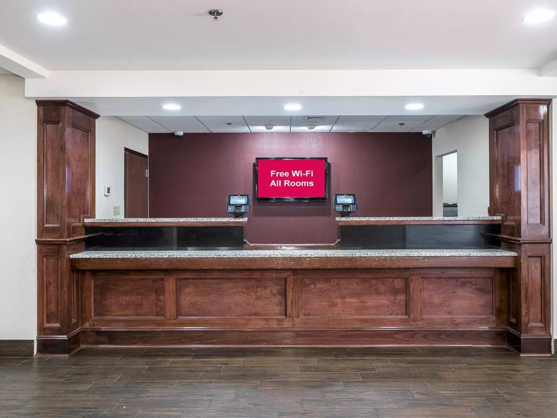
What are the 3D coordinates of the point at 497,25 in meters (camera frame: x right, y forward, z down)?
(1.42, 2.71, -1.18)

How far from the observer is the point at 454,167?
8156mm

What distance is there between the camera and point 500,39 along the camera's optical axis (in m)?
2.94

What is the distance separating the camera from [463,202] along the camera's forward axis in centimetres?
551

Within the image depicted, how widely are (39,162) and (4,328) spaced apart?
1489mm

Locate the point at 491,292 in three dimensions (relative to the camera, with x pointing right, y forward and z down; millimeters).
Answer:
(1998, 3924, 783)

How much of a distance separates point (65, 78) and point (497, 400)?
163 inches

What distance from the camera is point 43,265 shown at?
3.67m

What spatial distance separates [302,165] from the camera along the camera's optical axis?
6594 mm

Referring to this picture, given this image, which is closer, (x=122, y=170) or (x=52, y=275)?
(x=52, y=275)

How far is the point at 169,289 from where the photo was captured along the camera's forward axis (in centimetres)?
389

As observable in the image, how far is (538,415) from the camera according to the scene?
2.59m

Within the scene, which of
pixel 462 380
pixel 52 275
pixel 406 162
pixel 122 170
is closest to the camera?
pixel 462 380

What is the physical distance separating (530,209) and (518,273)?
583 mm

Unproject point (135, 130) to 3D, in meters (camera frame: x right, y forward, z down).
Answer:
(-2.09, 6.10, -1.15)

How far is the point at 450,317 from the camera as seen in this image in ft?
12.8

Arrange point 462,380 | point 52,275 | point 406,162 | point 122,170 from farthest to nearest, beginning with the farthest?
1. point 406,162
2. point 122,170
3. point 52,275
4. point 462,380

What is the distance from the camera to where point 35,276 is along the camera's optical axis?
3688 millimetres

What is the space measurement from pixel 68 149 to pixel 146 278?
134 centimetres

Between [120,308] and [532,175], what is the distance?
3.91 meters

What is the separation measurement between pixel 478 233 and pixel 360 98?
1763 mm

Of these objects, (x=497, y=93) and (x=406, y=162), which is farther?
(x=406, y=162)
